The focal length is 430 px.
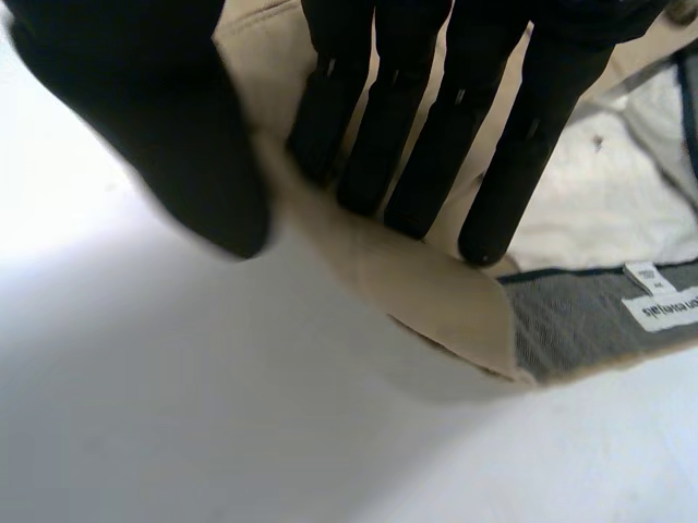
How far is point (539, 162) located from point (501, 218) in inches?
0.81

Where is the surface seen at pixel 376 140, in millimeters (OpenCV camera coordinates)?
(11, -42, 154)

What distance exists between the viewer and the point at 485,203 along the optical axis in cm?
14.1

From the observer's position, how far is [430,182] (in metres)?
0.152

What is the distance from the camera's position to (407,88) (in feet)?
0.482

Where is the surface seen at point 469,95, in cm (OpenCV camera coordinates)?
(4.1, -5.3, 13.9)

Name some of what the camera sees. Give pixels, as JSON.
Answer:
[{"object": "white label", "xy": [664, 309]}, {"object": "little tag", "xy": [642, 276]}, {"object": "tan shorts", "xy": [436, 289]}]

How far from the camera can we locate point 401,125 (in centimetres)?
15.3

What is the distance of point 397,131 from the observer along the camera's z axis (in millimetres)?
153

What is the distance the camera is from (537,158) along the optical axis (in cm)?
13.4

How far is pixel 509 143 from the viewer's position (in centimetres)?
13.5

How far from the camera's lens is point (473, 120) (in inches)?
5.70
